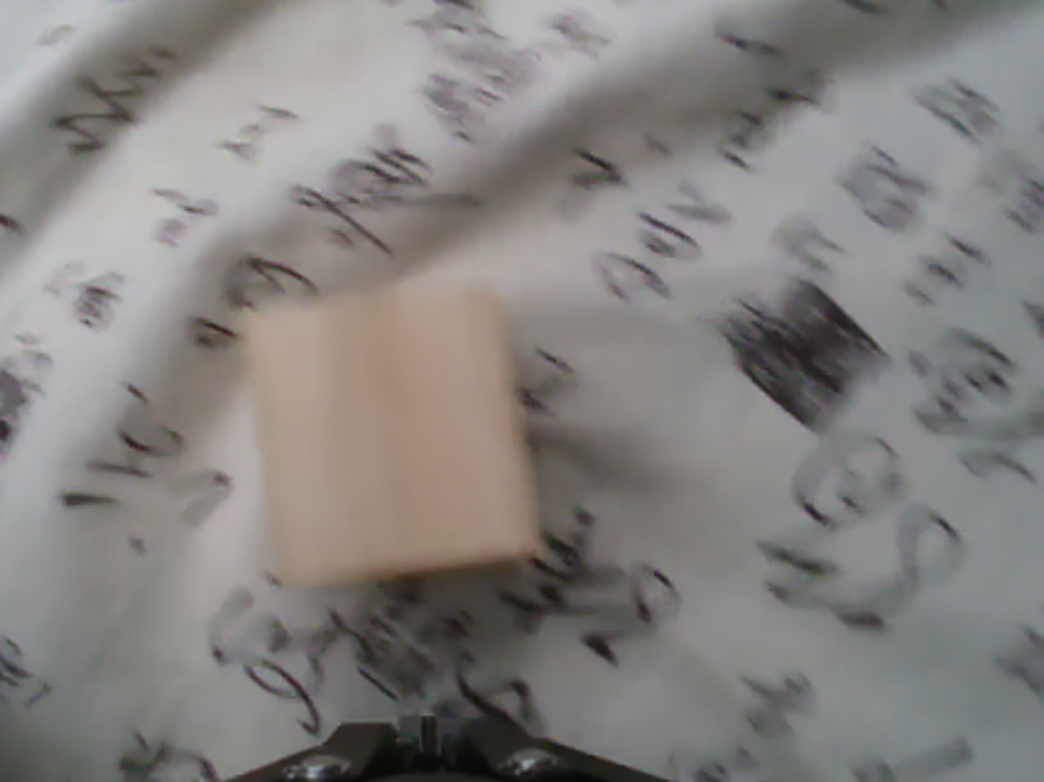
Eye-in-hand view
A gripper closing on the block needs an opening of about 5.8 cm.
The camera is separated from the block by 24.3 cm.
